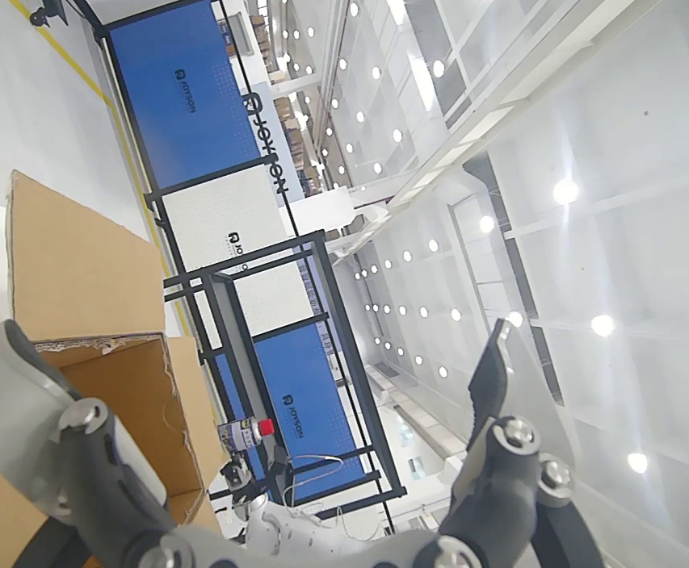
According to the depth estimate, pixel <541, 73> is 4.4 metres from the camera.
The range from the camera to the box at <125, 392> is 0.5 metres.
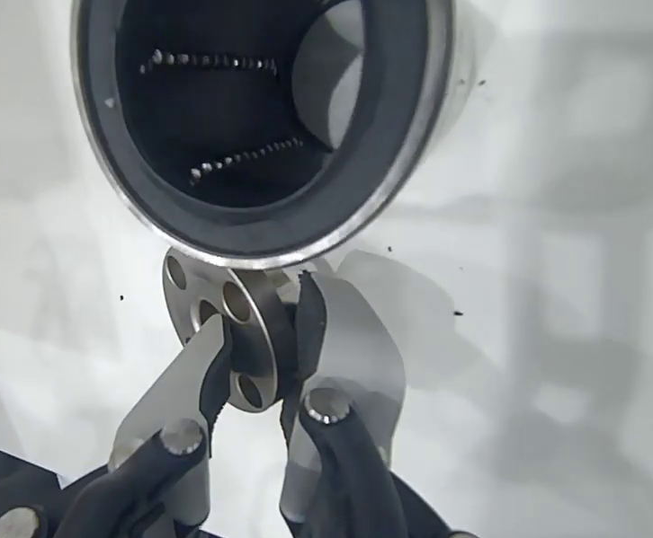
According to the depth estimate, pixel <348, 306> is 0.1 metres from the camera.
